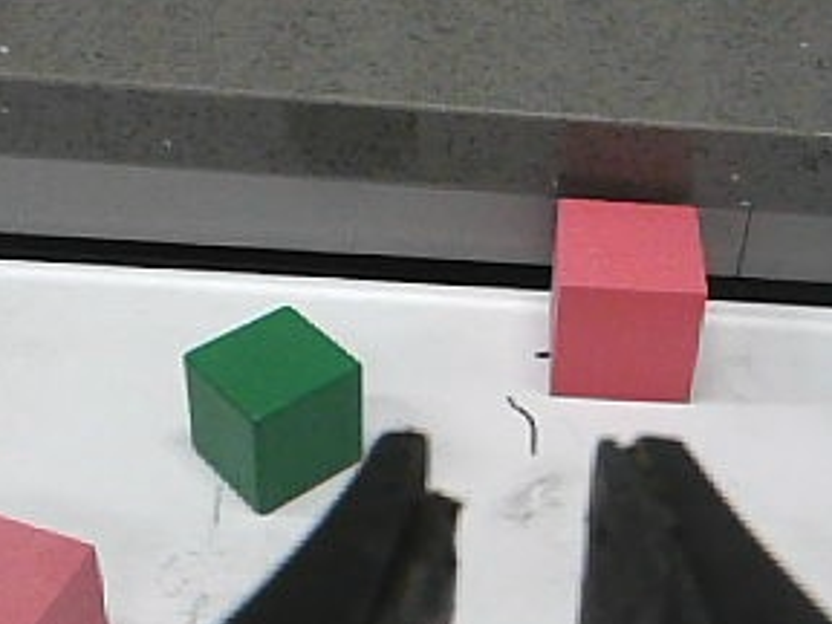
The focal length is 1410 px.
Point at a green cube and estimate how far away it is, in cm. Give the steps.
Position in the image: (275, 391)
Opposite edges: (197, 450), (355, 360)
Apparent size = √((355 - 197)² + (450 - 360)²) = 182 px
Actual size ≈ 7.2 cm
Distance from the camera = focal length · actual size / apparent size = 1410 · 7.2 / 182 = 55.8 cm
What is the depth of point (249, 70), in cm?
60.7
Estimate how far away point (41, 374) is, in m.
0.583
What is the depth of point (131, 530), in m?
0.518
